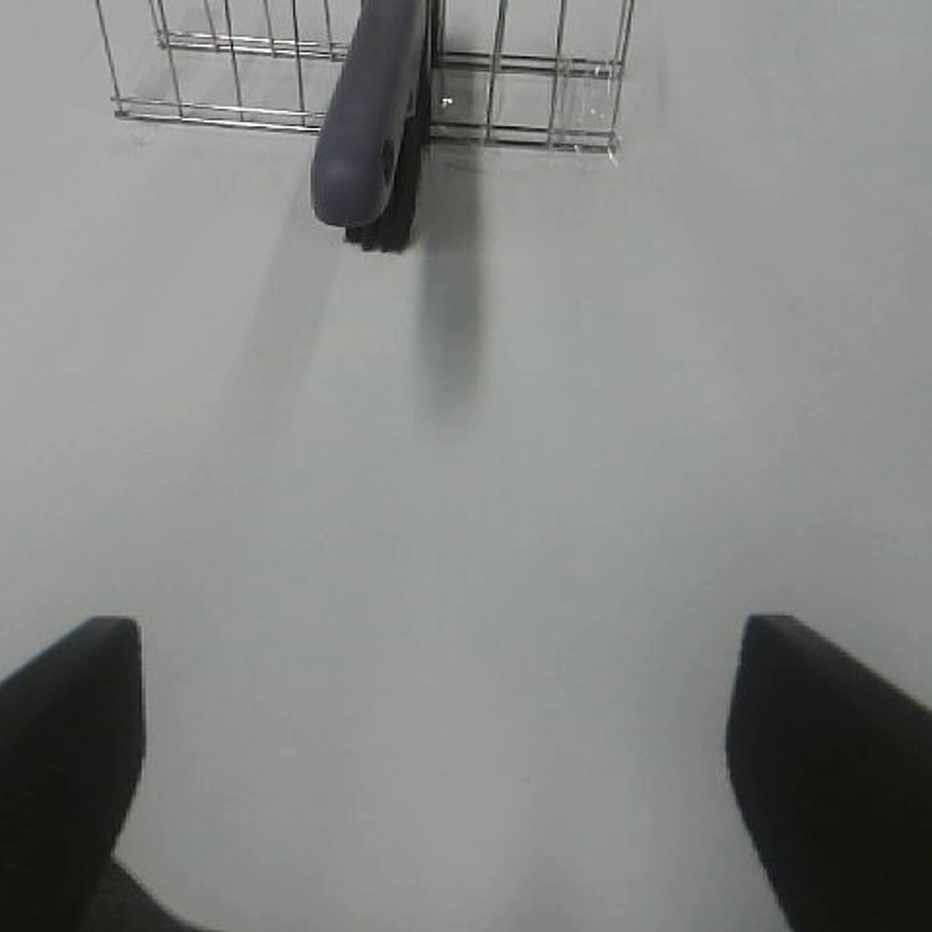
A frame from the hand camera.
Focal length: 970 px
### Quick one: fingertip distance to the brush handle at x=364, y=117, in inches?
10.8 inches

